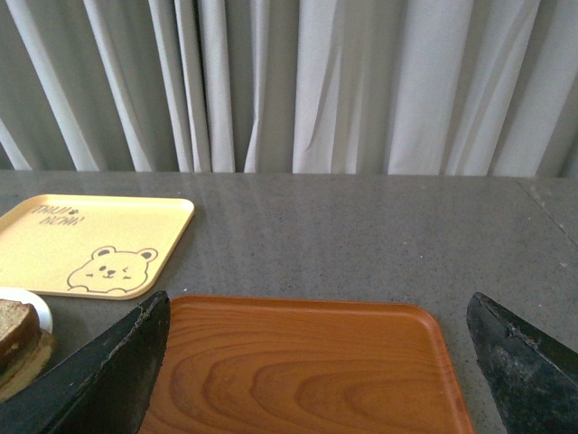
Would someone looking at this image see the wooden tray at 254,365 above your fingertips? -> No.
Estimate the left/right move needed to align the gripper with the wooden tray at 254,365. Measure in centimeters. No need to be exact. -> Roughly 4cm left for the wooden tray at 254,365.
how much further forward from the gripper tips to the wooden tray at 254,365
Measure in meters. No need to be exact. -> Still 0.16m.
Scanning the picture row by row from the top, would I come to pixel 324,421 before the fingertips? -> No.
